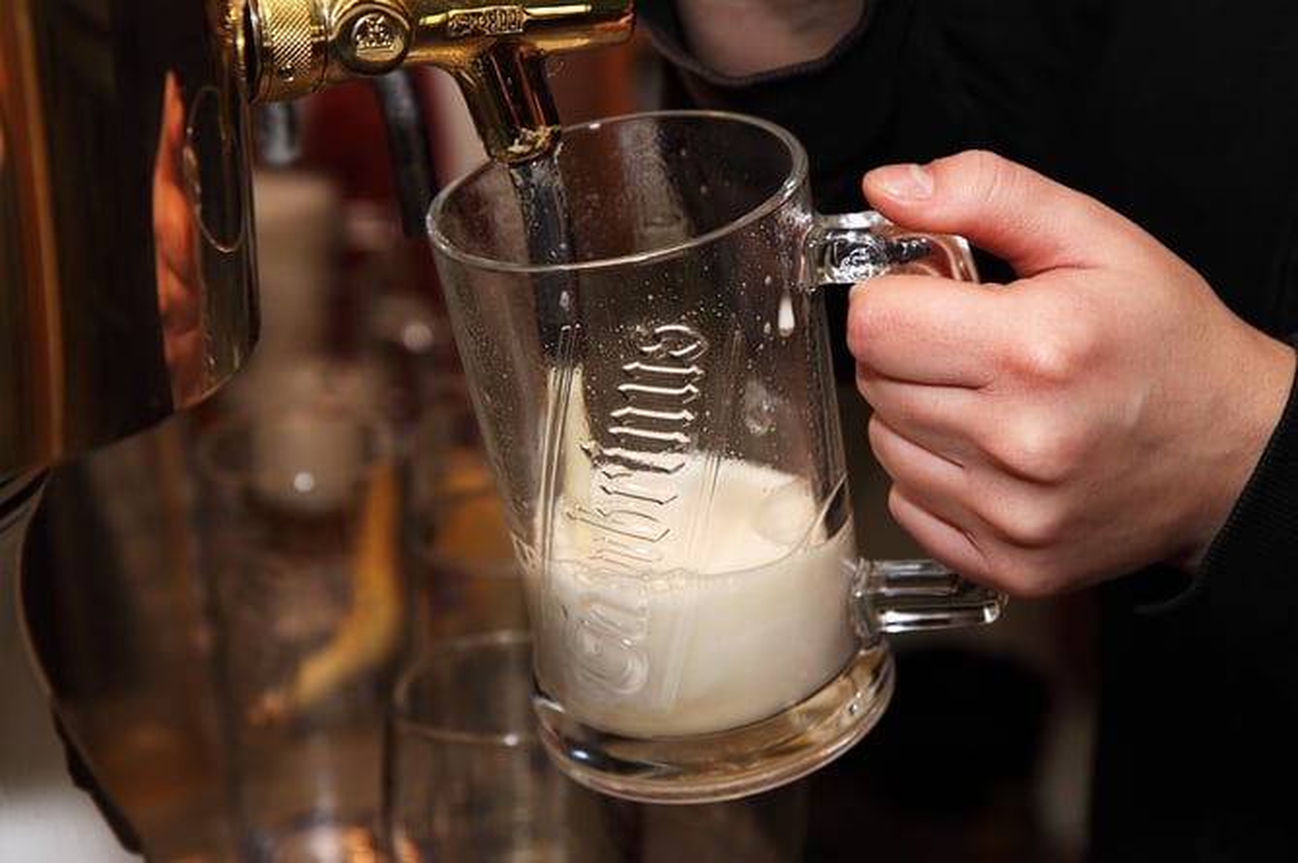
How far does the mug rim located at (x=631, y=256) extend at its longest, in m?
0.088 m

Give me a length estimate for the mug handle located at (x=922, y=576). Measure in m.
0.104 m

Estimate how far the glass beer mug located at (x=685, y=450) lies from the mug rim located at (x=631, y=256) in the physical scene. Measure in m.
0.052 m

